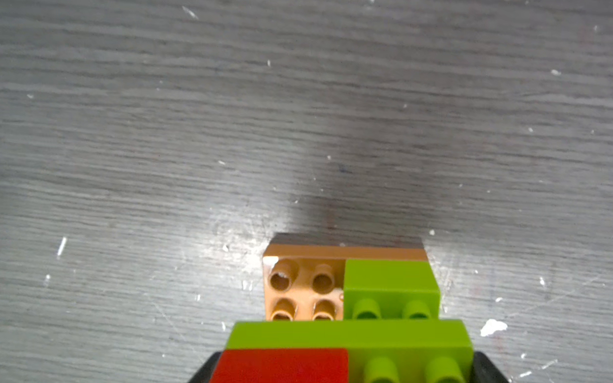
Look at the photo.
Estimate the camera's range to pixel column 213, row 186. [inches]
approximately 5.4 inches

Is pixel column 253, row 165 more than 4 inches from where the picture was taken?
yes

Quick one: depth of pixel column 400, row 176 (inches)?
approximately 4.7 inches

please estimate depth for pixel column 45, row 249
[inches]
approximately 6.3 inches

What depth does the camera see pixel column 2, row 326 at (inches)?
approximately 6.9 inches

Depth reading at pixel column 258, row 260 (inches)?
approximately 5.6 inches

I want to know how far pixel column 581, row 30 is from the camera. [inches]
approximately 3.7 inches

